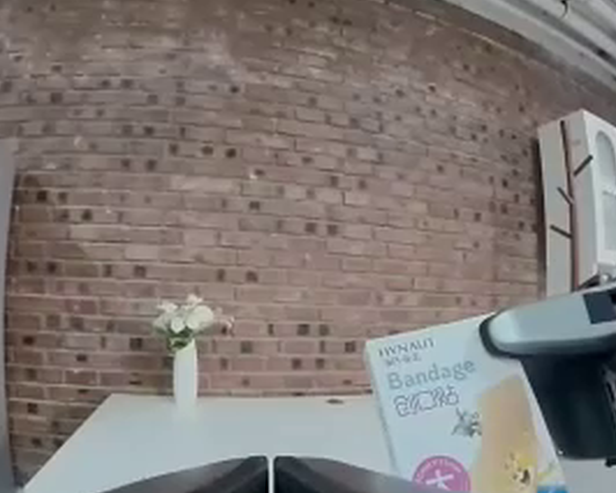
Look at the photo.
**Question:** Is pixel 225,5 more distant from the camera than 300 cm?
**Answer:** no

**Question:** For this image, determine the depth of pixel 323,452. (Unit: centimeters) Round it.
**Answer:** 73 cm

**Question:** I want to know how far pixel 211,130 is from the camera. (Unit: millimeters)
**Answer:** 1166 mm

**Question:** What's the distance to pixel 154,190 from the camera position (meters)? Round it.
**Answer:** 1.08 m

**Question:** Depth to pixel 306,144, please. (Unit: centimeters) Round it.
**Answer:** 126 cm

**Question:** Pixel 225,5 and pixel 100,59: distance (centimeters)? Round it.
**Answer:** 52 cm

